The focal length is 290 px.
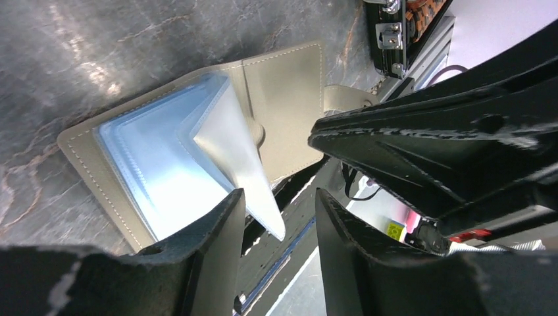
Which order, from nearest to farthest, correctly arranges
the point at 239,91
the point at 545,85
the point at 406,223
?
the point at 545,85, the point at 239,91, the point at 406,223

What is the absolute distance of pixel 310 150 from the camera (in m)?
0.237

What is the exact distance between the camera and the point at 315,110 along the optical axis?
8.62 inches

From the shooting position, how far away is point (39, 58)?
0.355 feet

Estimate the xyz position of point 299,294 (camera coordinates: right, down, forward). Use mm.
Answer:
(21, 185, 388)

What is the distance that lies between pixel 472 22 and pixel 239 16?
1.802 ft

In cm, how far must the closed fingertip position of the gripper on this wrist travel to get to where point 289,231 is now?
16.9

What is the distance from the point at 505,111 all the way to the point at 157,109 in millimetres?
153

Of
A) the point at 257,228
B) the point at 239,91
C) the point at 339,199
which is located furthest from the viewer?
the point at 339,199

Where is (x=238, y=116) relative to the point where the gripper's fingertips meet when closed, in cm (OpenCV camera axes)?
(-2.3, -4.2, 0.8)

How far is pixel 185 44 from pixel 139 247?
0.396 feet

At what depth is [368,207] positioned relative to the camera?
49.7 cm

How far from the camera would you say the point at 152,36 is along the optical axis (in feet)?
0.448

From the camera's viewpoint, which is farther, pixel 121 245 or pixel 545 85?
pixel 121 245

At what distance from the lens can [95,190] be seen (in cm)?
14.0

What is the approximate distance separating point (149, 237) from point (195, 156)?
0.073 meters

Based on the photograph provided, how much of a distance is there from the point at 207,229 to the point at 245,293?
0.223m

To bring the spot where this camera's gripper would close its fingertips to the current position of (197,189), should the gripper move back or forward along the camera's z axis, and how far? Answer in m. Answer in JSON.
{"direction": "forward", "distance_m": 0.018}

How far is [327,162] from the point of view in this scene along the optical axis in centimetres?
32.2

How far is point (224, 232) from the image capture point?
0.095m

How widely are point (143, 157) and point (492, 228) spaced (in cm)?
17.2

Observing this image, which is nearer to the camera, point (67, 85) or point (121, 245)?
point (67, 85)

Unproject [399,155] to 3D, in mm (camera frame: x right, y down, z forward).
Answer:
(57, -2, 139)

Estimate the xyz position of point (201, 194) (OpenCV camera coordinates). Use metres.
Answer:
(-0.049, 0.021, 0.170)

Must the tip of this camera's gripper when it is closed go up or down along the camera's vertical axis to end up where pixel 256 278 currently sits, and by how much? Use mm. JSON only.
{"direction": "down", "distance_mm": 102}

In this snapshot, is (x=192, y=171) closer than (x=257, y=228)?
Yes

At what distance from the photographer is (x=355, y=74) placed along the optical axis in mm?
305
